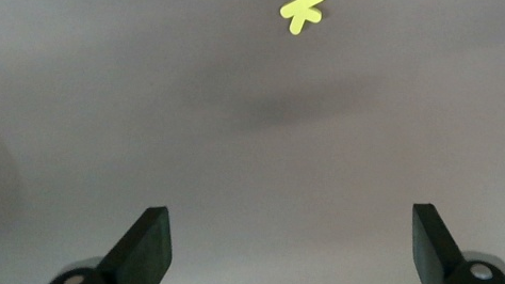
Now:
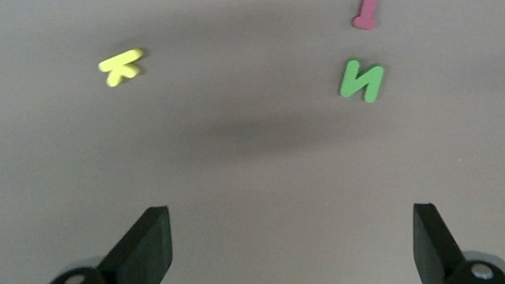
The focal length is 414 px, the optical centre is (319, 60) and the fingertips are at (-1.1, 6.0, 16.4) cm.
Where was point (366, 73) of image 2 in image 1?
out of view
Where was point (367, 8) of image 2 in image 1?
out of view
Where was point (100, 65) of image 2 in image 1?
[281, 11]
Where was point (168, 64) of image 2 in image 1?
[355, 4]
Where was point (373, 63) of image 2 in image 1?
out of view
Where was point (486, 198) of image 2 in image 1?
out of view
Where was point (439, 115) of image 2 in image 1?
out of view
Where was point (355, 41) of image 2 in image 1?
out of view
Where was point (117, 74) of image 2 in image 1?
[301, 19]
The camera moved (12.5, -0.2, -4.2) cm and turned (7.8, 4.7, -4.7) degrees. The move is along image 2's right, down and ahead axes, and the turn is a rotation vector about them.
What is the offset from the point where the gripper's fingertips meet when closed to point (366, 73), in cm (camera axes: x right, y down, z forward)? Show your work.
In image 1: out of view, so can't triangulate
Estimated depth ≈ 33.1 cm
Right of the camera = (x - centre x) * depth / focal length = (366 - 319) * 33.1 / 414 = 3.8 cm
Down from the camera = (y - centre y) * depth / focal length = (73 - 60) * 33.1 / 414 = 1.0 cm
Offset = (right, down, depth) - fingertips = (3.8, 1.0, 33.1) - (-1.1, 6.0, 16.4) = (4.9, -5.0, 16.7) cm
Would closing now pinch that exact spot? no
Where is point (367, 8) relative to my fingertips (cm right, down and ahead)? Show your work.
In image 1: out of view, so can't triangulate
Estimated depth ≈ 31.7 cm
Right of the camera = (x - centre x) * depth / focal length = (367 - 319) * 31.7 / 414 = 3.7 cm
Down from the camera = (y - centre y) * depth / focal length = (8 - 60) * 31.7 / 414 = -4.0 cm
Offset = (right, down, depth) - fingertips = (3.7, -4.0, 31.7) - (-1.1, 6.0, 16.4) = (4.8, -10.0, 15.3) cm
Would closing now pinch that exact spot? no
